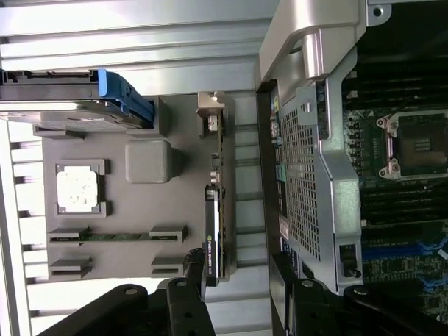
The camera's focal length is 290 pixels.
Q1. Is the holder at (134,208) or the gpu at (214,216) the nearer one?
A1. gpu

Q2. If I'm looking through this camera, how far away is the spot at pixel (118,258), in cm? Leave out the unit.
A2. 33.2

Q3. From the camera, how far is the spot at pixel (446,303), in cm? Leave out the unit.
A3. 32.9

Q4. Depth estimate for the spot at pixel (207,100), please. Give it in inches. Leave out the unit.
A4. 8.3

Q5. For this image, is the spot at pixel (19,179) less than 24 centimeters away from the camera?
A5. no

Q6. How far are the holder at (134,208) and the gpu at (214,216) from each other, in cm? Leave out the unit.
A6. 12.0

